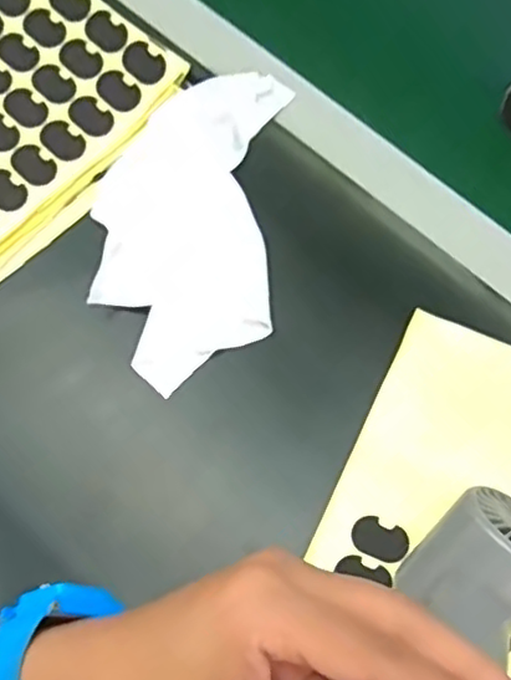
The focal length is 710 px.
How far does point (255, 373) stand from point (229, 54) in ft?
0.65

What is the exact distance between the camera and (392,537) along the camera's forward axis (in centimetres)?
34.0

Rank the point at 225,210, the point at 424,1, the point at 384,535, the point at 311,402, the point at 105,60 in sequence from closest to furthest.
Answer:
the point at 384,535
the point at 311,402
the point at 225,210
the point at 105,60
the point at 424,1

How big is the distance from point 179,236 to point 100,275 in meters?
0.05

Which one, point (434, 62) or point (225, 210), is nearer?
point (225, 210)

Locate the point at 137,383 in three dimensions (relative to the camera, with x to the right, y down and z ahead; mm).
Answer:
(-63, 26, 390)

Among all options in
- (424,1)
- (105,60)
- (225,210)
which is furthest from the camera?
(424,1)

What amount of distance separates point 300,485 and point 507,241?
0.18 meters

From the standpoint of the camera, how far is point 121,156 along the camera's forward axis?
1.431 feet

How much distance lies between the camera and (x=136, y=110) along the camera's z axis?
44.6cm

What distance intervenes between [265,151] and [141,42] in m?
0.10

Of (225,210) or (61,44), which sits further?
(61,44)

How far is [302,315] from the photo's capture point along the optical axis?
0.39 metres

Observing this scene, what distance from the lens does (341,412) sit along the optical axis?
372mm

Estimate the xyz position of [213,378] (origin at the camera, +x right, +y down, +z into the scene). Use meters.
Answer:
(-0.022, 0.023, 0.388)

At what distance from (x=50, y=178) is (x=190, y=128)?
0.278 feet

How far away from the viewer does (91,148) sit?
44.1 centimetres

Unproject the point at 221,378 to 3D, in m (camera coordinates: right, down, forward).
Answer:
(-0.018, 0.023, 0.387)

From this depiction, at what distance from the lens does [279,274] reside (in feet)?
1.33

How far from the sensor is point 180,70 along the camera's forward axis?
0.45m

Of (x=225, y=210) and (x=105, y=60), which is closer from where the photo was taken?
(x=225, y=210)

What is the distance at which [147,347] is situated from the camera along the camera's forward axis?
392mm

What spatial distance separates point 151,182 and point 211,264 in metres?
0.06
